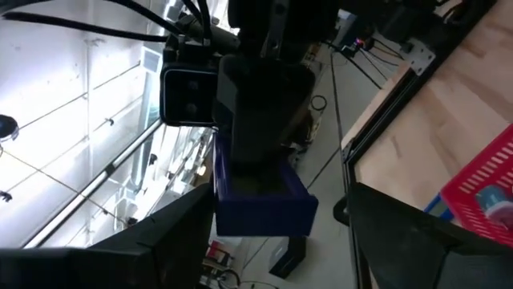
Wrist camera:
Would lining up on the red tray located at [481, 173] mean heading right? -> yes
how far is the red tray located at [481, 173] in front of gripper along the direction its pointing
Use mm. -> 182 millimetres forward.
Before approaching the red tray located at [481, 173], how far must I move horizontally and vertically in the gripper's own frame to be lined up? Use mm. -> The gripper should go 255 millimetres right and 79 millimetres down.
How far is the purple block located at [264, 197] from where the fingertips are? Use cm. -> Around 1.6 centimetres, I'd say.
